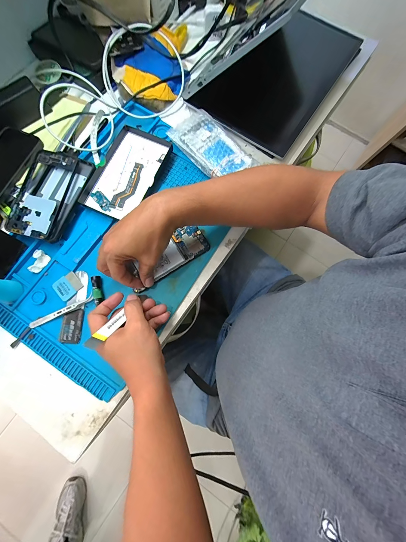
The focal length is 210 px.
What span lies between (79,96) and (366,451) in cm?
66.5

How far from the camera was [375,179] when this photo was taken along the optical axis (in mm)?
237

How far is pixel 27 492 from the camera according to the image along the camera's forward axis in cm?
101.4

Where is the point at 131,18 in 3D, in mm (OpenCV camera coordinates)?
(-139, -491, 406)

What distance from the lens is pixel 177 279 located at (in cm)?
36.7

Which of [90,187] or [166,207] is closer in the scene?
[166,207]

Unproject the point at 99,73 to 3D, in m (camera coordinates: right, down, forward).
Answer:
(-0.206, -0.395, 0.416)

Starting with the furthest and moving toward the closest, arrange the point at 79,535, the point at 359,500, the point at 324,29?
the point at 79,535 > the point at 324,29 > the point at 359,500

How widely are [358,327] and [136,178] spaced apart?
413mm

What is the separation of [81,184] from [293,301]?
428 mm

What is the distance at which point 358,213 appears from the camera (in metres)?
0.25

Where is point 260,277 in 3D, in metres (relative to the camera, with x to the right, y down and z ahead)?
(0.150, 0.017, 0.544)

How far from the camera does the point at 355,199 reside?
0.24 m

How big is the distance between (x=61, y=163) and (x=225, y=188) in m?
0.32

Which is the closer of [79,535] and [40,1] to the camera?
[40,1]

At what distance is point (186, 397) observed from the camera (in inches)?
19.28

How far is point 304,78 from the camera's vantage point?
66.3 centimetres

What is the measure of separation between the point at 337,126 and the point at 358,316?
65.20 inches

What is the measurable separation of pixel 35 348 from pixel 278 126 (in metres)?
1.02

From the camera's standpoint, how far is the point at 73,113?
1.349 ft

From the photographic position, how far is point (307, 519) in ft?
0.54

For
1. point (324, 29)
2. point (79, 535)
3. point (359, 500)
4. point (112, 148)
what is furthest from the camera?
point (79, 535)

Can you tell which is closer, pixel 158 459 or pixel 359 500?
pixel 359 500
